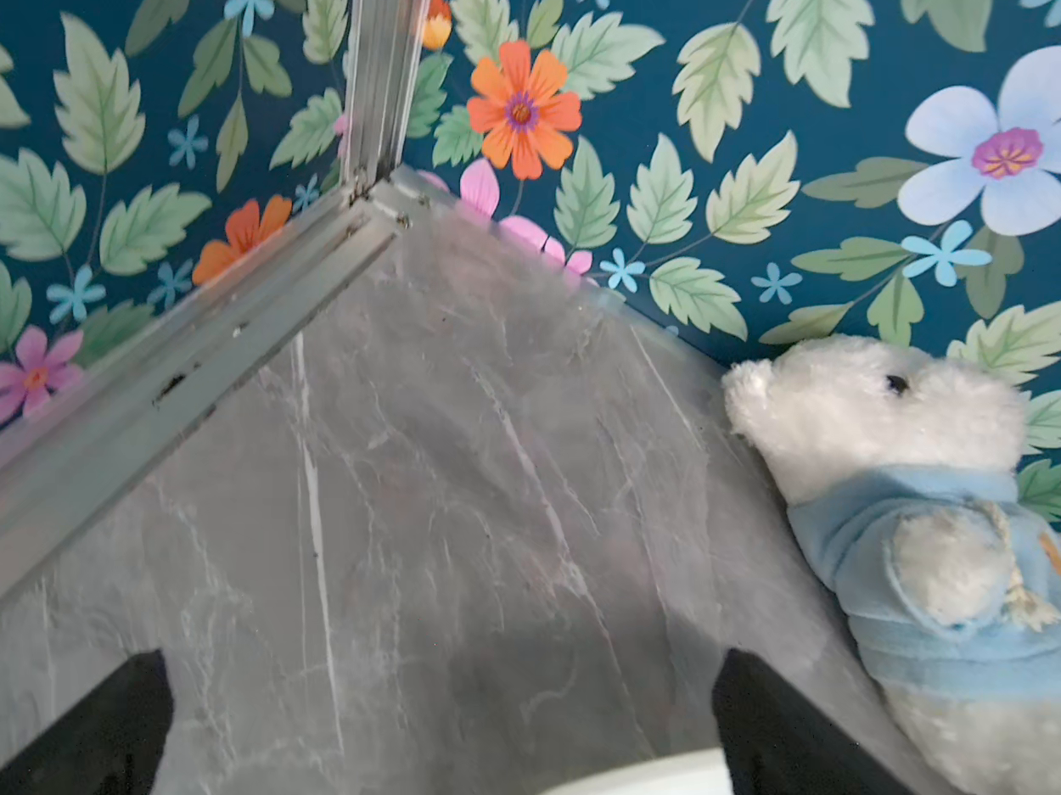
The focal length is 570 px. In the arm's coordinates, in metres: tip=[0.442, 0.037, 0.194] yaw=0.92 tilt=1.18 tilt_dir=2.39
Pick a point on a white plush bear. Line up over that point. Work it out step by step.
White plush bear: pixel (918, 515)
Where the gripper would land: (348, 787)
Gap right in the image ~ 0.208 m
Gap up in the image ~ 0.080 m
Image right, in the arm's axes = (cos(yaw), sin(yaw)) = (cos(0.92), sin(0.92)) = (0.606, 0.796)
Image up, in the arm's axes = (-sin(yaw), cos(yaw)) = (-0.796, 0.606)
Move = gap right * image right + gap up * image up = 0.208 * (0.606, 0.796) + 0.080 * (-0.796, 0.606) = (0.062, 0.214) m
Goal = tip + move = (0.442, 0.037) + (0.062, 0.214) = (0.504, 0.251) m
Length of the move = sqrt(0.062**2 + 0.214**2) = 0.223 m
Already lined up (within 0.02 m)? 0.223 >= 0.02, so no
